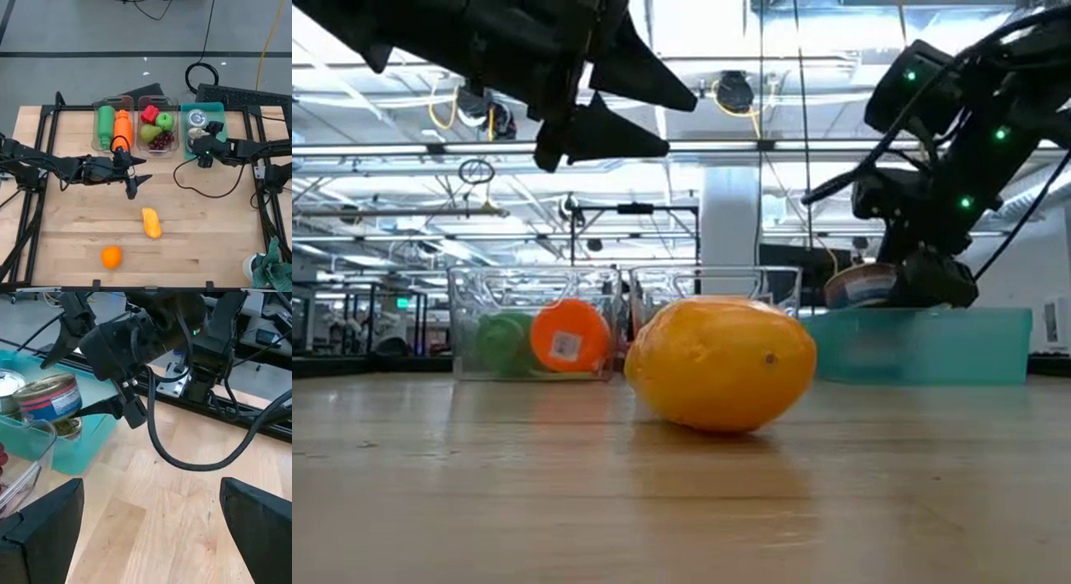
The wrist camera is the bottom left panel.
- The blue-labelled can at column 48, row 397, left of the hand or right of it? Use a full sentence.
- Compared with the jaws, the blue-labelled can at column 48, row 397 is off to the left.
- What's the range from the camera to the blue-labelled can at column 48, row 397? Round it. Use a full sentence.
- Measured from the camera, the blue-labelled can at column 48, row 397 is 13 inches away.
